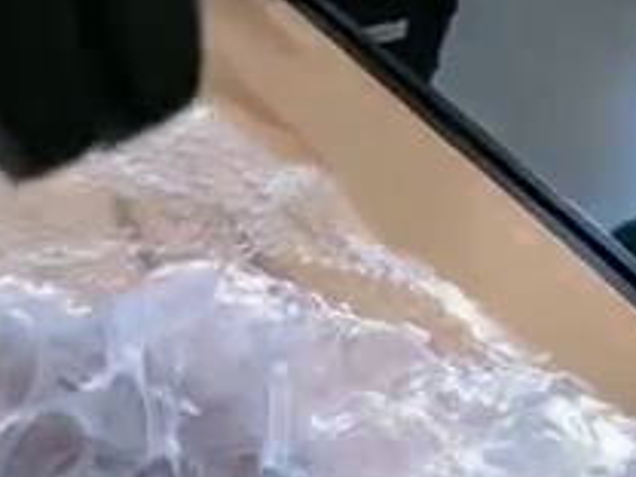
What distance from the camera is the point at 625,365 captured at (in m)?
0.279

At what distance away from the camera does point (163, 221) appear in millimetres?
289

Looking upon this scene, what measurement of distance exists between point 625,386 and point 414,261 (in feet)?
0.218

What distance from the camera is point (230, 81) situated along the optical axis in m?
0.349

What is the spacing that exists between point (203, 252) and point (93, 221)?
3.3cm

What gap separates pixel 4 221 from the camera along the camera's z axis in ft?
0.905

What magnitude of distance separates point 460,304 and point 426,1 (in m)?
0.471

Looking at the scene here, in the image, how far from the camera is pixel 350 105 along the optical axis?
350 millimetres

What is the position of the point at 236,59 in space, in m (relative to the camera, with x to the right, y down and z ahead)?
(-0.030, -0.062, 0.359)

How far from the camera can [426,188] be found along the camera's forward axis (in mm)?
322

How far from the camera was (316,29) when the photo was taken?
15.25 inches

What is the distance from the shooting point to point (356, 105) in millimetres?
350

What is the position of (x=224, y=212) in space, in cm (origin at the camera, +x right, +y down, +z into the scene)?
(-2.9, -0.7, 29.7)

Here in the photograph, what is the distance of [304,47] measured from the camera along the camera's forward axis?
0.375 metres

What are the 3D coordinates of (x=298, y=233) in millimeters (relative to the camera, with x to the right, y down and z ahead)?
(-7, -1, 295)
